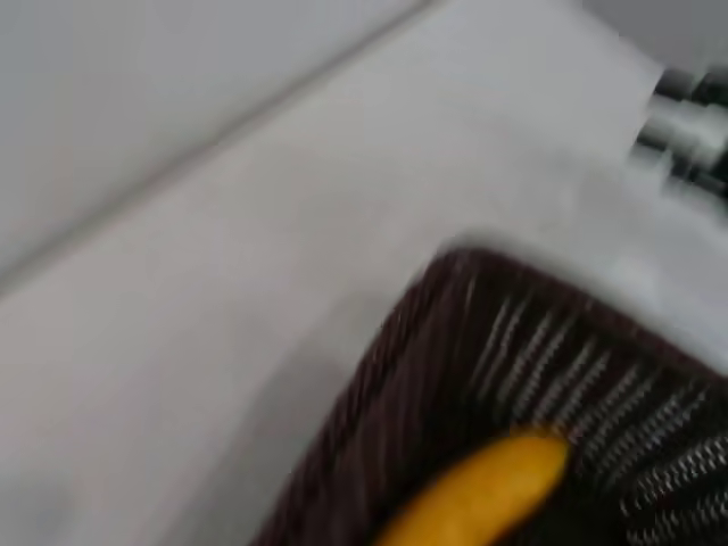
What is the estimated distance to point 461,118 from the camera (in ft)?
2.095

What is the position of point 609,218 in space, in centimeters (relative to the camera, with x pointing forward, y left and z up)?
(61.8, -22.4, 5.1)

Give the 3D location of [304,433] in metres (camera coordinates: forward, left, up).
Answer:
(0.444, 0.033, -0.101)

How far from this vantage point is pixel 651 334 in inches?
13.90

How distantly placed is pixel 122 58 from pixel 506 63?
1.323 feet

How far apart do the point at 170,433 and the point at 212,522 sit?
59 mm

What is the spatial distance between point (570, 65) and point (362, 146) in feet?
0.907

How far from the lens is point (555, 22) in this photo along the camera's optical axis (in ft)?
2.488

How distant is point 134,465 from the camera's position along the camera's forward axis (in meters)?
0.407

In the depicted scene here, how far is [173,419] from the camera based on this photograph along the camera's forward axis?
1.403 ft

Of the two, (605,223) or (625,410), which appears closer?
(625,410)

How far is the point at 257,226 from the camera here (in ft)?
1.705

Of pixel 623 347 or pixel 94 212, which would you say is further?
pixel 94 212

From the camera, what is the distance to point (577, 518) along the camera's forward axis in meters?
0.426

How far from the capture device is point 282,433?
0.440 m

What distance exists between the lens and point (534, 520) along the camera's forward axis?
415 mm

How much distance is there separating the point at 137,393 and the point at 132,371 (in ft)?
0.049

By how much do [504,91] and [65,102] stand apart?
0.414 metres

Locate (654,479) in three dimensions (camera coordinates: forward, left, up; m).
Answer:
(0.400, -0.170, -0.116)

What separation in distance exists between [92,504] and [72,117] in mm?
232

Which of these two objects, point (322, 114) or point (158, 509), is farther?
point (322, 114)
